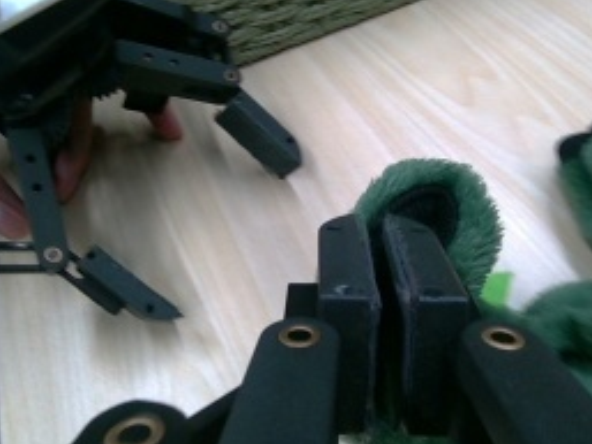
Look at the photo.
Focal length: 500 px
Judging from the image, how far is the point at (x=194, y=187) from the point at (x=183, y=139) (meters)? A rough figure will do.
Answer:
0.04
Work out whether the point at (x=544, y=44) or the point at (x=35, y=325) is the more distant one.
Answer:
point at (x=544, y=44)
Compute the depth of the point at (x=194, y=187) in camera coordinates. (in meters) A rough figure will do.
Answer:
0.24
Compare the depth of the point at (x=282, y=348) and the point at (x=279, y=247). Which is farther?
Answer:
point at (x=279, y=247)
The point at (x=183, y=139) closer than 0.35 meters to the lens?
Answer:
yes
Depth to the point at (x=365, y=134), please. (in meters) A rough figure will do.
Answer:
0.24
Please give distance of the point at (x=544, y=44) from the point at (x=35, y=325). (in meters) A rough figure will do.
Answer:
0.28
